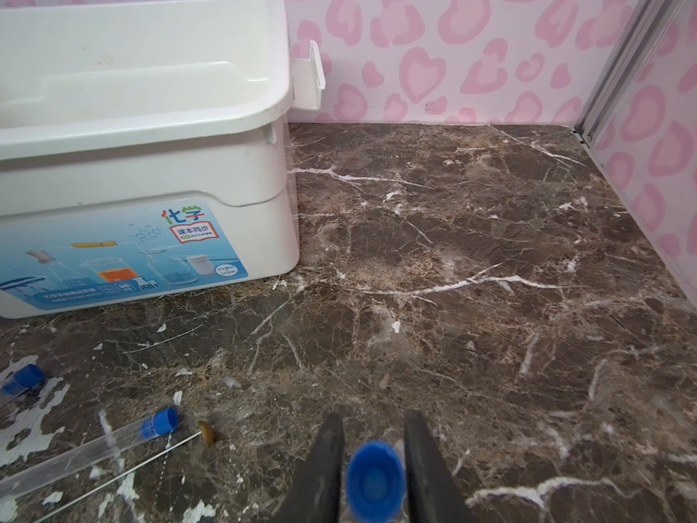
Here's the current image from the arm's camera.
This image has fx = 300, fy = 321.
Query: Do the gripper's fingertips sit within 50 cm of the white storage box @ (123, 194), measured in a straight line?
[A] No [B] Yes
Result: B
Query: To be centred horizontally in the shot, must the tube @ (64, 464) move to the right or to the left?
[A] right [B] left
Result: A
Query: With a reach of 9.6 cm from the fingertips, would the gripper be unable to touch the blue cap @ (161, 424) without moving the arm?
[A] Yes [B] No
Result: A
